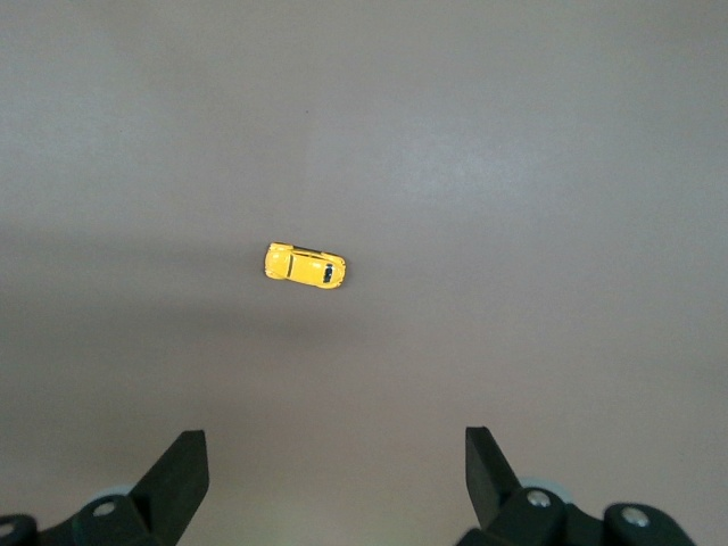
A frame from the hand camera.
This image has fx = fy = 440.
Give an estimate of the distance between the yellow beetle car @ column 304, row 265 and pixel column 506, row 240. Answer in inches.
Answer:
roughly 10.6 inches
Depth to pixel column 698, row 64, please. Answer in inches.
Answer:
roughly 21.4 inches
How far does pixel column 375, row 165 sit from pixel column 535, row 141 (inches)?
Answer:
roughly 8.1 inches
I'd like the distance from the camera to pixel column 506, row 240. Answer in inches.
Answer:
roughly 23.0 inches
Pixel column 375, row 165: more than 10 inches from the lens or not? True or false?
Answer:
true
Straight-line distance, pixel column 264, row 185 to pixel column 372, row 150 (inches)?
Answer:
roughly 5.9 inches
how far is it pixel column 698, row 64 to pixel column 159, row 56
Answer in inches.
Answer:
roughly 26.7 inches
